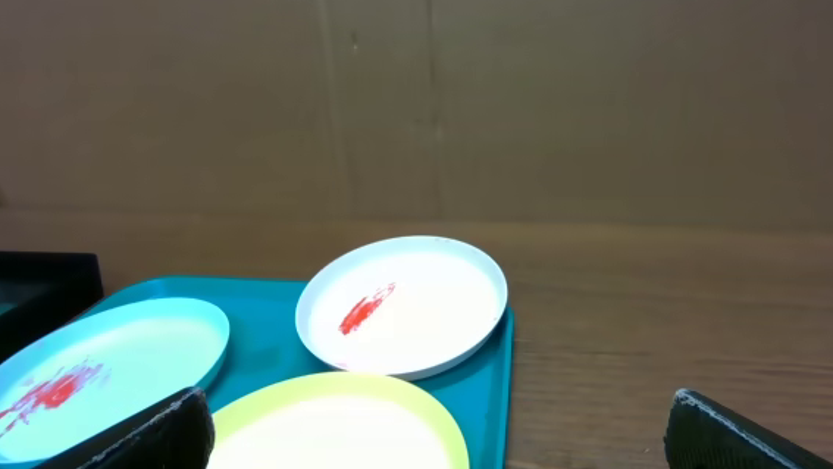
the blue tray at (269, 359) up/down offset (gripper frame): 187 mm down
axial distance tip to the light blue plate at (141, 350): 268 mm
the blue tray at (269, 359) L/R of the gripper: left
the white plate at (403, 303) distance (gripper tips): 350 mm
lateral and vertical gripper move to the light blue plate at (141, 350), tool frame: 264 mm left, 192 mm down
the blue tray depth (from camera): 402 mm
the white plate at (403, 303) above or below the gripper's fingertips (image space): above
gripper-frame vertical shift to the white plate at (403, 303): 166 mm down
